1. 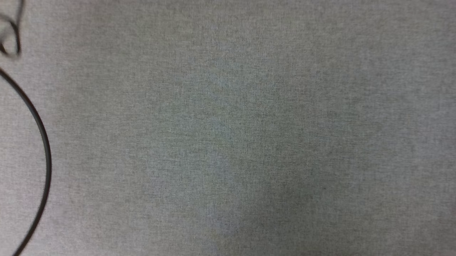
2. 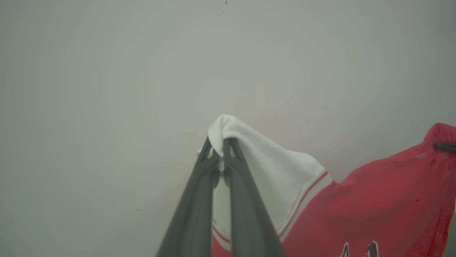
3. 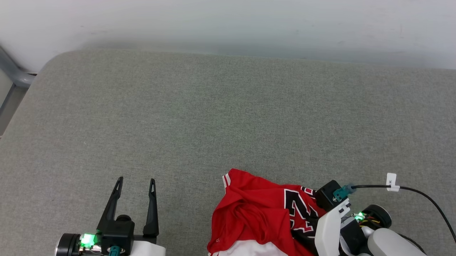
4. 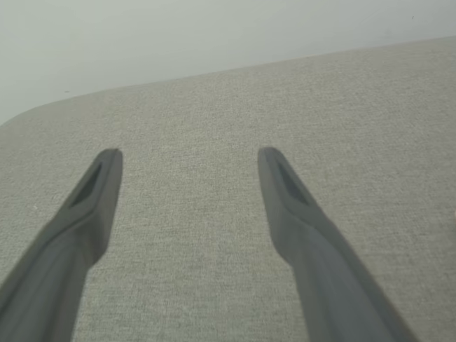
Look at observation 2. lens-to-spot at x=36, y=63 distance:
9.2 inches
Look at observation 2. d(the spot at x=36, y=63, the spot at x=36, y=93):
1.7 inches
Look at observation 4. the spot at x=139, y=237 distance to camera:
9.7 inches
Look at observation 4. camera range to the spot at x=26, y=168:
13.7 inches
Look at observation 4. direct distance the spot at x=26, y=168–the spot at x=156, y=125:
5.7 inches
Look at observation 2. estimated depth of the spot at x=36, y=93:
9.1 inches
